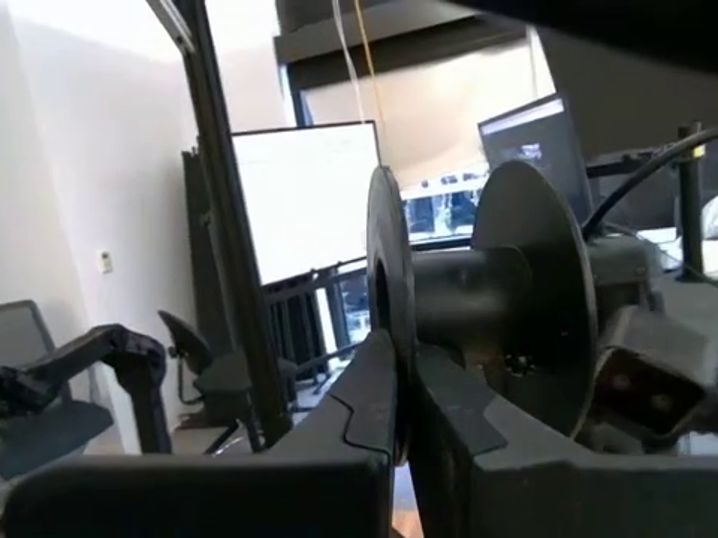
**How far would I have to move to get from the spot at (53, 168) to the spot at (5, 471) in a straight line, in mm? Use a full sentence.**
The estimated distance from the spot at (5, 471) to the spot at (53, 168) is 1443mm.

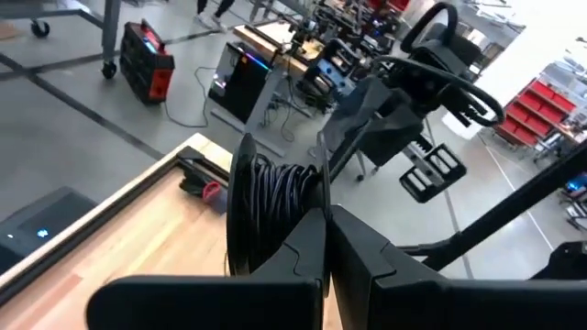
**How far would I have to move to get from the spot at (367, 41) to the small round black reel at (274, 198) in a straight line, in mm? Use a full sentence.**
The estimated distance from the small round black reel at (274, 198) to the spot at (367, 41) is 3430mm.

